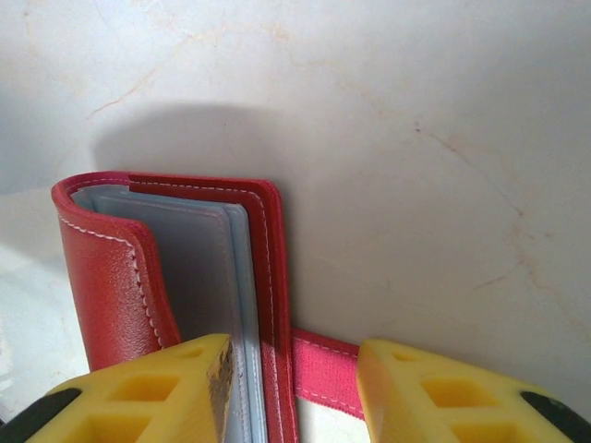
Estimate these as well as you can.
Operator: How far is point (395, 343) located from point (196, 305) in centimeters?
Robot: approx. 5.3 cm
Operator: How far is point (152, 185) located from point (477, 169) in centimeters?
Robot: approx. 8.2 cm
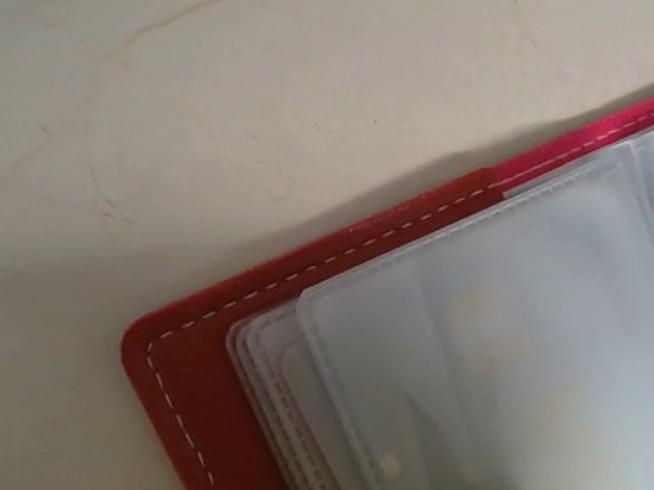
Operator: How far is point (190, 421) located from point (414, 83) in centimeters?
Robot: approx. 5.8 cm
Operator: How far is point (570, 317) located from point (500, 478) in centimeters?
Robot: approx. 2.7 cm
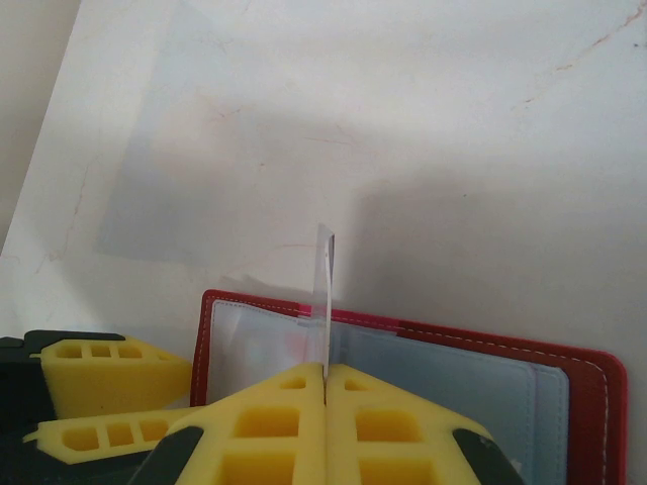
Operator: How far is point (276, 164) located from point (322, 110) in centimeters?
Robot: approx. 3.3 cm
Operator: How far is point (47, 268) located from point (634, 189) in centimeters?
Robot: approx. 43.0 cm
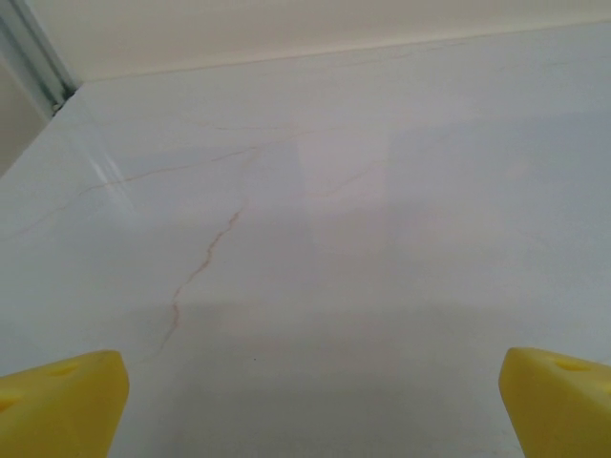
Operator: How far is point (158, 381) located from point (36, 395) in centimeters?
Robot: approx. 10.6 cm
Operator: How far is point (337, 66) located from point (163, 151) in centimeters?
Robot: approx. 18.1 cm
